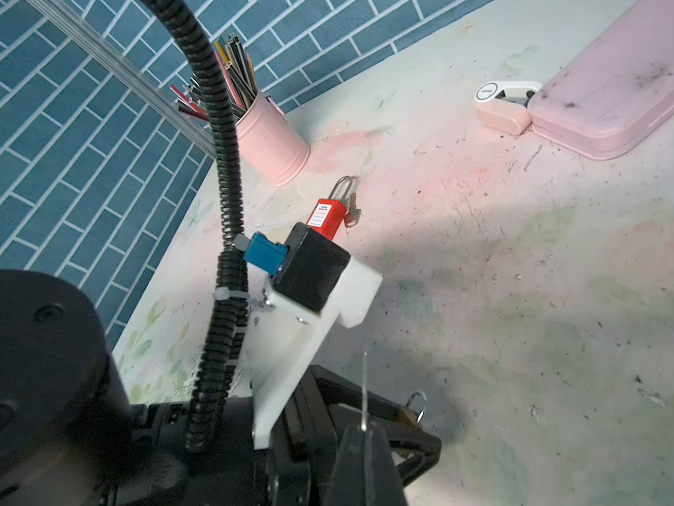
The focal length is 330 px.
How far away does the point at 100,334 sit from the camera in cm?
10.0

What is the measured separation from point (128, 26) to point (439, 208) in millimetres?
760

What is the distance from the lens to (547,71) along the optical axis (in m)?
0.322

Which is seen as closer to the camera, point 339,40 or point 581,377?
point 581,377

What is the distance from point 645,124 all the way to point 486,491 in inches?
10.10

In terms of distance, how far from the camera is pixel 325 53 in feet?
2.042

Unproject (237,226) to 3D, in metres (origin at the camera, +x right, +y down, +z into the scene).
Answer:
(-0.043, -0.010, 0.149)

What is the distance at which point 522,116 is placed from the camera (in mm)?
289

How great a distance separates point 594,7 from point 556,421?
1.272 feet

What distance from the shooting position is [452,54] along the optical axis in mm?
443

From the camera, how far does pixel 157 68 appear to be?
2.552 feet

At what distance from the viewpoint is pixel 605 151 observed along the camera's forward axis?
0.233 metres

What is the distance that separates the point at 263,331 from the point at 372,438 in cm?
9.5

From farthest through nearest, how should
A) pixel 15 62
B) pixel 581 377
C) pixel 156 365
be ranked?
pixel 15 62, pixel 156 365, pixel 581 377

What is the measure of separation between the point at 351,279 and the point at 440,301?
0.146 meters

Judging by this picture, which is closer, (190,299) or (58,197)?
(190,299)

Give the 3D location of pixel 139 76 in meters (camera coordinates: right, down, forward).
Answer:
(-0.454, -0.382, 0.797)

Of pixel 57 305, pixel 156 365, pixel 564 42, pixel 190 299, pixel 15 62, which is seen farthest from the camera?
pixel 15 62

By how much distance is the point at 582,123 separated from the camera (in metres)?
0.235

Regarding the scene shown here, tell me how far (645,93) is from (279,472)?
0.313m

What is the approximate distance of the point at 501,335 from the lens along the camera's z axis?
0.229 metres

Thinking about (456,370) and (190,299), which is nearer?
(456,370)

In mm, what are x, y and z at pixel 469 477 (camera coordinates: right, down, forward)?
(84, 132, 201)
